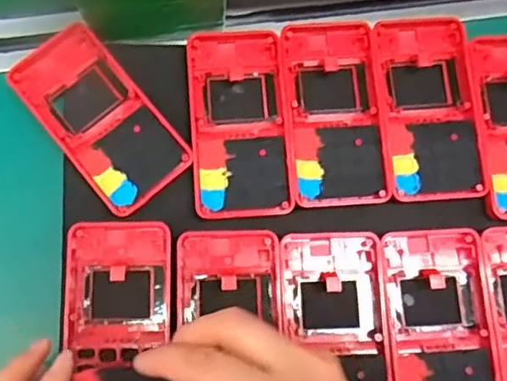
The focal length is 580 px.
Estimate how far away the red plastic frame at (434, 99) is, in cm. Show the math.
Opposite edges: (413, 19), (435, 201)
True size ≈ 11.9 cm
Size in the image = √((435 − 413)² + (201 − 19)²) = 183 px
Depth = focal length × true size ÷ size in the image = 580 × 11.9 ÷ 183 = 37.7 cm
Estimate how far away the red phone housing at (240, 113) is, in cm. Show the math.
Opposite edges: (236, 31), (246, 217)
True size ≈ 12.1 cm
Size in the image = √((246 − 236)² + (217 − 31)²) = 186 px
Depth = focal length × true size ÷ size in the image = 580 × 12.1 ÷ 186 = 37.7 cm
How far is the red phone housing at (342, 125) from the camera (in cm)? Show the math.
Opposite edges: (322, 23), (344, 206)
True size ≈ 12.0 cm
Size in the image = √((344 − 322)² + (206 − 23)²) = 184 px
Depth = focal length × true size ÷ size in the image = 580 × 12.0 ÷ 184 = 37.8 cm
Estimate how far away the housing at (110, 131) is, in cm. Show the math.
Opposite edges: (40, 45), (160, 191)
True size ≈ 12.2 cm
Size in the image = √((160 − 40)² + (191 − 45)²) = 189 px
Depth = focal length × true size ÷ size in the image = 580 × 12.2 ÷ 189 = 37.4 cm
